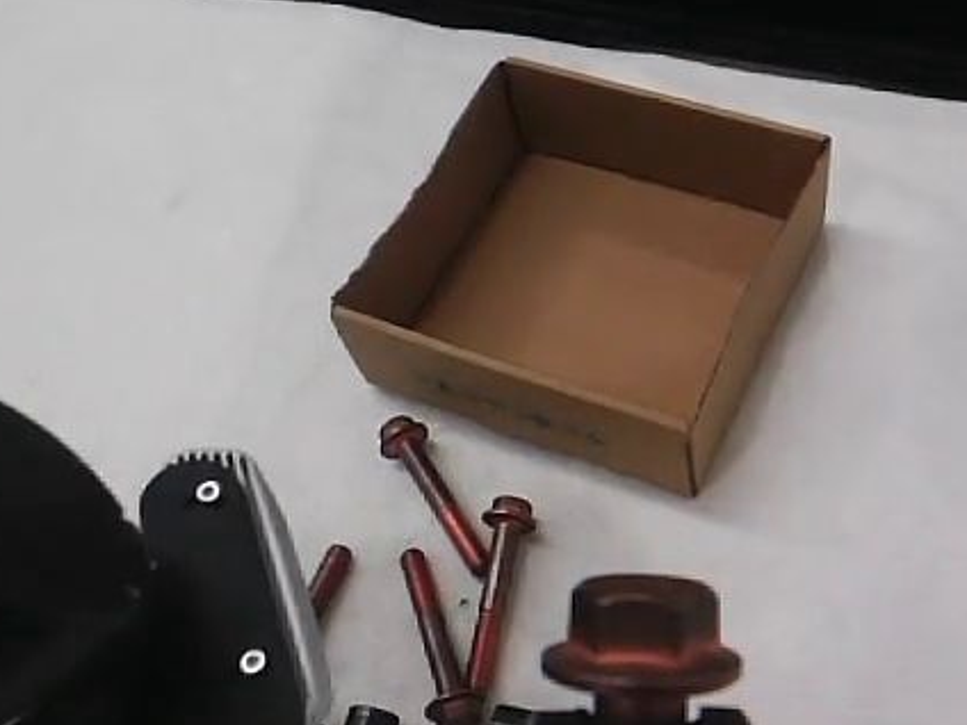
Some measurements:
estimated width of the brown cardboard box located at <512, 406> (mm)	156
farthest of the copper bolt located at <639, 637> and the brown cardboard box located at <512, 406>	brown cardboard box
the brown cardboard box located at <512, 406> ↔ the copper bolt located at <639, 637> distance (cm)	32
